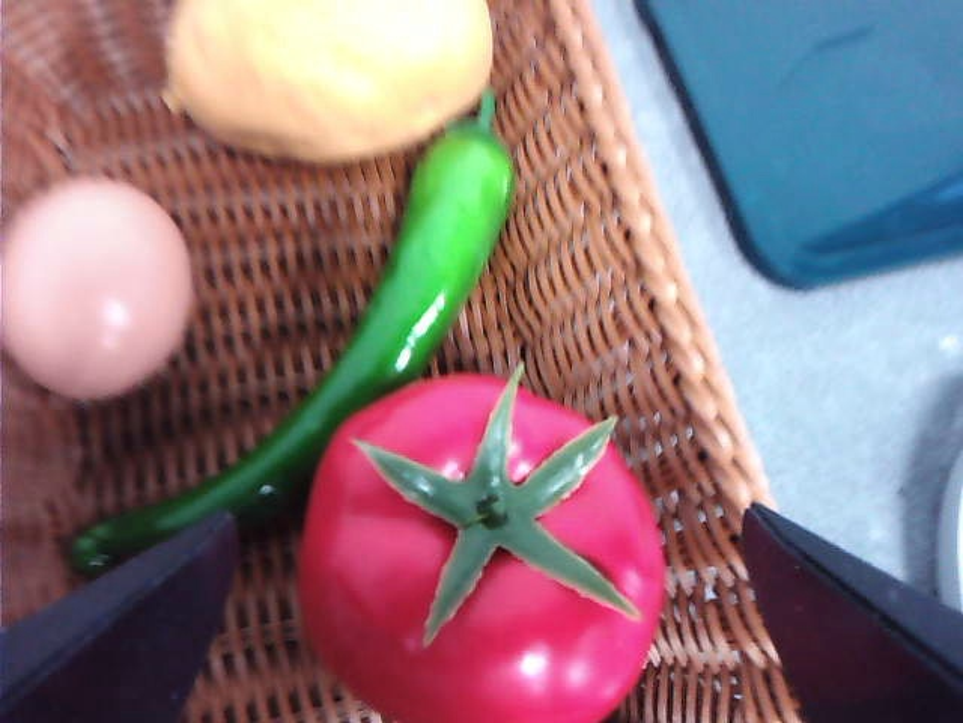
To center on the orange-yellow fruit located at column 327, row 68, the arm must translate left.
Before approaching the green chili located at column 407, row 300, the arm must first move 2.5 centimeters left and 2.1 centimeters up.
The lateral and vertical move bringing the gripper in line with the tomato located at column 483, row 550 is 0.3 centimeters left and 0.7 centimeters down.
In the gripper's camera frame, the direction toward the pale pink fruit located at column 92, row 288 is up.
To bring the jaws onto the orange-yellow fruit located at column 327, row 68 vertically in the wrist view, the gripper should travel 8.0 centimeters up.
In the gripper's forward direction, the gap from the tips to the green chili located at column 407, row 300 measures 7.7 centimeters.
